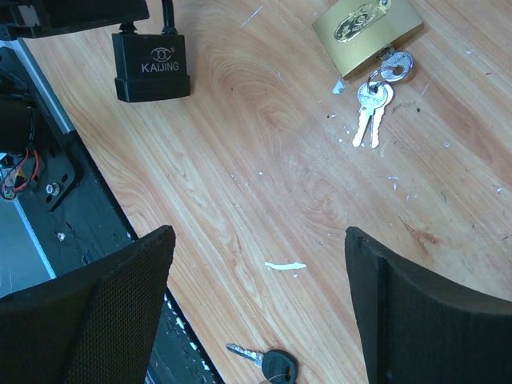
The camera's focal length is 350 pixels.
Does moving the brass padlock @ 362,26 rightward, as the camera sees it, eat into the gap between it and the small key @ 278,364?
Options: no | yes
no

Shifting the brass padlock @ 362,26 which way, right or left in the camera view, would widen the horizontal gap between it and the small key @ 278,364?
Options: left | right
right

